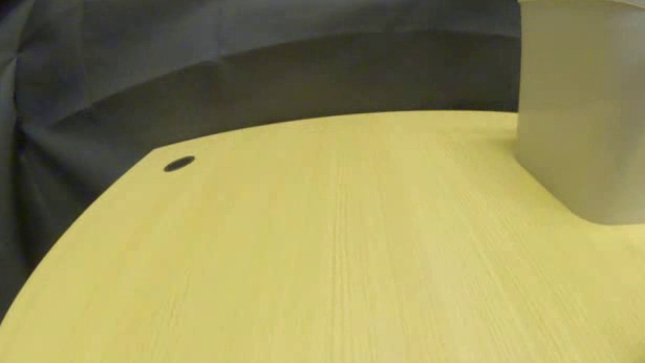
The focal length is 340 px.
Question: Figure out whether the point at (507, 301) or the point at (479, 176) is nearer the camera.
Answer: The point at (507, 301).

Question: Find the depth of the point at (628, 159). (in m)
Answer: 0.203 m.

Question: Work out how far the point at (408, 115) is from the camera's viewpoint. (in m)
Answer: 0.615 m.

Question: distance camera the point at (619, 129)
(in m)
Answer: 0.201 m.

